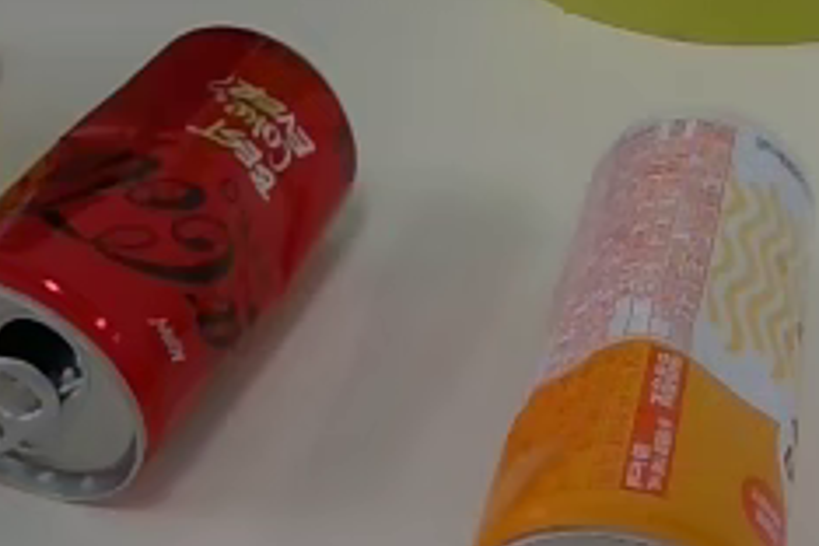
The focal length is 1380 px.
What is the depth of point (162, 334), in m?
0.256
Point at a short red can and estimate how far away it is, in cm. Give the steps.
Location: (68, 334)
Edge pixels: (39, 161), (229, 352)
Span in the image = √((229 − 39)² + (352 − 161)²) = 269 px
Physical span ≈ 5.1 cm
Depth = focal length × physical span ÷ span in the image = 1380 × 5.1 ÷ 269 = 26.2 cm
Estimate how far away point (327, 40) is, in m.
0.406
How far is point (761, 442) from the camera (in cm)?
23.7
